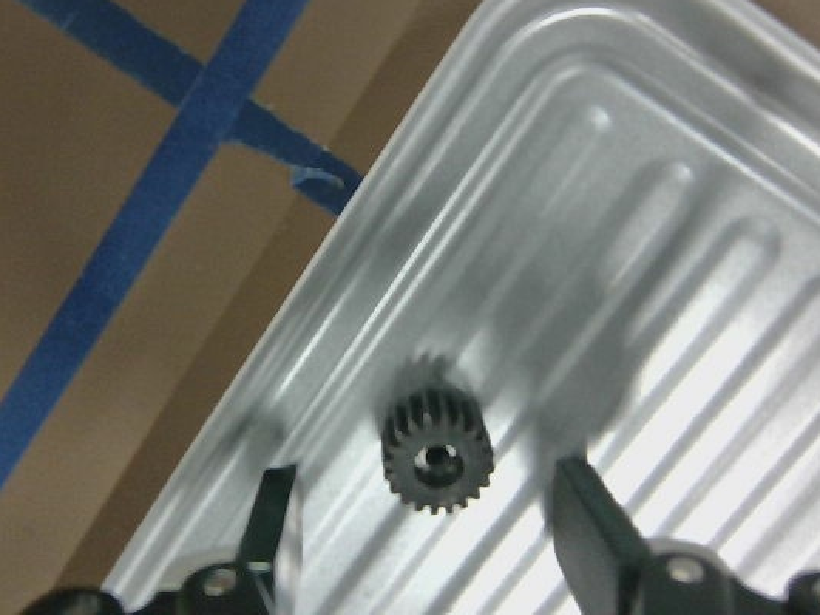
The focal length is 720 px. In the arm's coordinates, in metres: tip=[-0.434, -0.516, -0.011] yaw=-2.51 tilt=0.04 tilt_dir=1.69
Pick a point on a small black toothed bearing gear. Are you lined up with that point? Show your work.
Small black toothed bearing gear: at (436, 438)
Going straight down, the gripper lands at: (425, 502)
Error right in the image: about 0.002 m
Error up in the image: about 0.022 m
Image right, in the arm's axes = (cos(yaw), sin(yaw)) = (cos(-2.51), sin(-2.51)) = (-0.807, -0.590)
Image up, in the arm's axes = (-sin(yaw), cos(yaw)) = (0.590, -0.807)
Move = error right * image right + error up * image up = 0.002 * (-0.807, -0.590) + 0.022 * (0.590, -0.807) = (0.011, -0.019) m
Target = tip + move = (-0.434, -0.516) + (0.011, -0.019) = (-0.423, -0.535) m
Distance to move = sqrt(0.011^2 + (-0.019)^2) = 0.022 m
Lined up (within 0.02 m)? 0.022 >= 0.02, so no
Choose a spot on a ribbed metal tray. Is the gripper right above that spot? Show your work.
Ribbed metal tray: at (607, 217)
Going straight down, the gripper lands at: (425, 502)
Error right in the image: about 0.036 m
Error up in the image: about 0.064 m
Image right, in the arm's axes = (cos(yaw), sin(yaw)) = (cos(-2.51), sin(-2.51)) = (-0.807, -0.590)
Image up, in the arm's axes = (-sin(yaw), cos(yaw)) = (0.590, -0.807)
Move = error right * image right + error up * image up = 0.036 * (-0.807, -0.590) + 0.064 * (0.590, -0.807) = (0.009, -0.073) m
Target = tip + move = (-0.434, -0.516) + (0.009, -0.073) = (-0.425, -0.589) m
Distance to move = sqrt(0.009^2 + (-0.073)^2) = 0.074 m
Lined up (within 0.02 m)? 0.074 >= 0.02, so no
